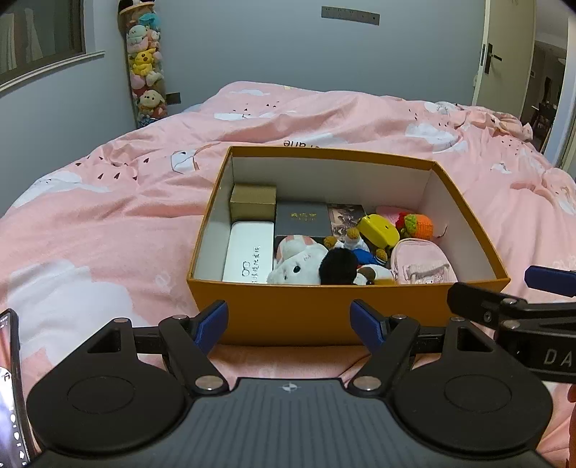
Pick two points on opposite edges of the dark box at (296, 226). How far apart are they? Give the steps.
Physical span ≈ 6.8 cm
Edges: (274, 226), (331, 226)
Apparent span = 331 − 274 = 57 px
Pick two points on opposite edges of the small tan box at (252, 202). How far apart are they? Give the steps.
Physical span ≈ 4.6 cm
Edges: (252, 220), (253, 184)
Apparent span = √((253 − 252)² + (220 − 184)²) = 36 px
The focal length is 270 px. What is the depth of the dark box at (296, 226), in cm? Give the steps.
Depth = focal length × physical span ÷ apparent span = 270 × 6.8 ÷ 57 = 32.2 cm
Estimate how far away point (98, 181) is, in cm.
36.8
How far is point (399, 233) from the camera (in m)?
0.314
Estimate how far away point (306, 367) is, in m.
0.224
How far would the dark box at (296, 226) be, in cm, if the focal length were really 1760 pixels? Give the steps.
Depth = focal length × physical span ÷ apparent span = 1760 × 6.8 ÷ 57 = 210.0 cm
